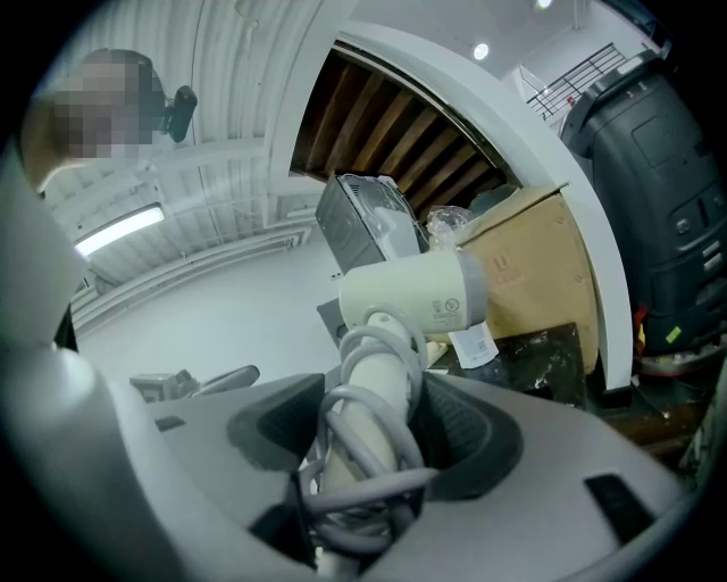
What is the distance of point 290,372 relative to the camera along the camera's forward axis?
6.999ft

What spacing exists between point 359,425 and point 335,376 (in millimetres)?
847

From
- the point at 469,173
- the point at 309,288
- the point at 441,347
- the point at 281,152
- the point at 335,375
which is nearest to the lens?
the point at 441,347

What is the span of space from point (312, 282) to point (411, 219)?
2070mm

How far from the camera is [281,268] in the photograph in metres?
2.600

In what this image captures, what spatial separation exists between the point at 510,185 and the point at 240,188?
259.3cm

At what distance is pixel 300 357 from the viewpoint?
227.3 cm

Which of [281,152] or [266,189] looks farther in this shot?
[266,189]

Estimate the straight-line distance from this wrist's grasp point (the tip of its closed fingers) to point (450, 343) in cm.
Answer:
50.0

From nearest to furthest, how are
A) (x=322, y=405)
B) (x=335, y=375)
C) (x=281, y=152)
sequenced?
(x=322, y=405), (x=335, y=375), (x=281, y=152)

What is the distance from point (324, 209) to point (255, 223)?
1684 millimetres

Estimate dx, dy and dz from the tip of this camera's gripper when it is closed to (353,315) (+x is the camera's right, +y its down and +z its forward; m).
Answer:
(-0.004, -0.033, 0.019)

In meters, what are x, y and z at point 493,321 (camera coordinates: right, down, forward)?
(0.315, 0.082, 0.373)

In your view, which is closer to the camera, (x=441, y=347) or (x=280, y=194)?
(x=441, y=347)

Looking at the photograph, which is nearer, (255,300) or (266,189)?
(266,189)

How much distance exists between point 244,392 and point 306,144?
221.3 cm

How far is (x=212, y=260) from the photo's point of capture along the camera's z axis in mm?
1813

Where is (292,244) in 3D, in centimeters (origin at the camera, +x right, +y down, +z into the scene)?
(-131.2, -75.6, 275.8)

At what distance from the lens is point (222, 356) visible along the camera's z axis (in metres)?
1.775

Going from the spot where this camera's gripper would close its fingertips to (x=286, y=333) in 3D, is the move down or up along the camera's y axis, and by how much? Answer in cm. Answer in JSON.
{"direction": "down", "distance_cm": 59.7}

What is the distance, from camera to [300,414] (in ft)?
0.218

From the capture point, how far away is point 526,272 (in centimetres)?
27.8

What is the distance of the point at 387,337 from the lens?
9.2 centimetres

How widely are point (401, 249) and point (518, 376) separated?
0.883m

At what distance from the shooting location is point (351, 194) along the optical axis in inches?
41.22

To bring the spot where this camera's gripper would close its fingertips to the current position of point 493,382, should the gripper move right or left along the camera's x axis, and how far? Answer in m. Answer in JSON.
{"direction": "right", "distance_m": 0.246}

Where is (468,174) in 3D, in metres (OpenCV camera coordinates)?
(1.201, -1.377, 1.665)
